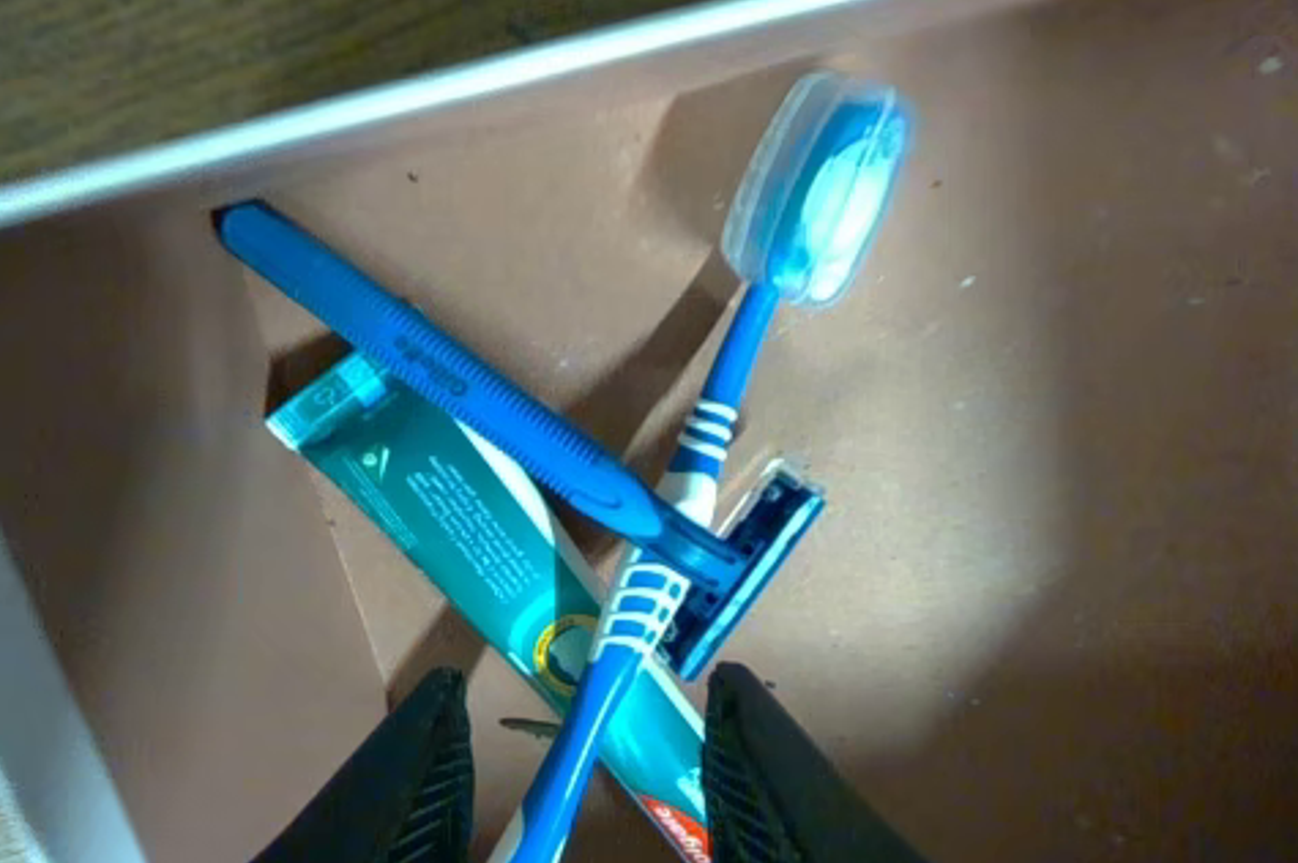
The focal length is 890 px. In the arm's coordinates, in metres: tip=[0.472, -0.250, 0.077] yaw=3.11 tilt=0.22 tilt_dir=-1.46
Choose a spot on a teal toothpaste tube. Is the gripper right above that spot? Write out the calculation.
Teal toothpaste tube: at (424, 476)
Going straight down, the gripper lands at: (601, 521)
Gap right in the picture ≈ -0.032 m
Gap up in the picture ≈ 0.002 m
Picture right, in the arm's axes = (cos(yaw), sin(yaw)) = (cos(3.11), sin(3.11)) = (-1.000, 0.032)
Picture up, in the arm's axes = (-sin(yaw), cos(yaw)) = (-0.032, -1.000)
Move = gap right · picture right + gap up · picture up = -0.032 · (-1.000, 0.032) + 0.002 · (-0.032, -1.000) = (0.032, -0.003) m
New position = tip + move = (0.472, -0.250) + (0.032, -0.003) = (0.504, -0.253) m
Length of the move = √(0.032² + (-0.003)²) = 0.032 m
Lined up (within 0.02 m)? 0.032 ≥ 0.02, so no
